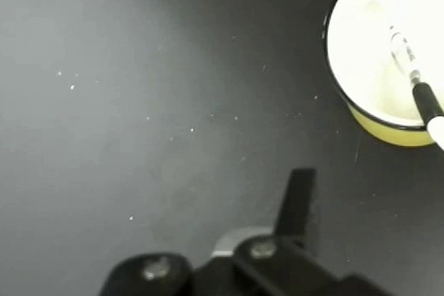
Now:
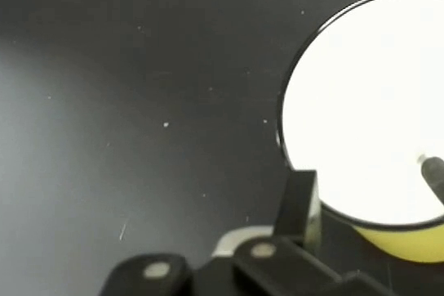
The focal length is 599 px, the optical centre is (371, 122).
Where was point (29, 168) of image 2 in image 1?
out of view
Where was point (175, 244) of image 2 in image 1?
[203, 68]
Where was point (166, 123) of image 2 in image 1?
out of view
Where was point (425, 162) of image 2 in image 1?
[417, 85]
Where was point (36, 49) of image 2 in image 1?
out of view
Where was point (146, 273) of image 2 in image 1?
on the gripper
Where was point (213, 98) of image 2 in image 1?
out of view
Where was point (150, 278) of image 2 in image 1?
on the gripper
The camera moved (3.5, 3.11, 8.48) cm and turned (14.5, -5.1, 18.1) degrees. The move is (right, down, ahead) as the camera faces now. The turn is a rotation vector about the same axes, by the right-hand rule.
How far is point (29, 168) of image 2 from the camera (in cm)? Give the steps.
Match in image 1: out of view, so can't triangulate
Depth ≈ 34.2 cm
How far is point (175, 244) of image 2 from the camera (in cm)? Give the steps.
Match in image 1: (203, 68)
Lens distortion: small
With the camera's turn undone = (203, 68) rotated by (-14.5, 5.1, -18.1) degrees = (271, 265)
Disparity in x = 271 - 175 = 96 px
Pixels from centre = 271 - 371 = -100 px
Depth = (focal length * move right - pixels from centre * move ahead) / disparity = (599 * 3.5 - (-100) * 8.48) / 96 = (2096.5 - (-848)) / 96 = 2944.5 / 96 = 30.7 cm
